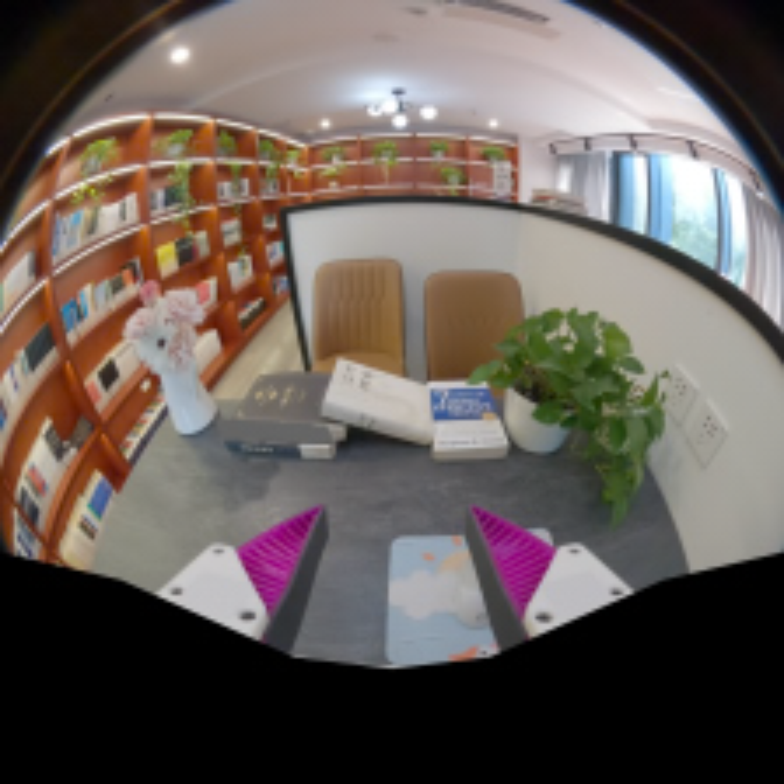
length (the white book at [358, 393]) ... 7.6 inches.
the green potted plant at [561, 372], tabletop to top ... 10.9 inches.
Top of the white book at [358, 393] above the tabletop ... 4.2 inches.
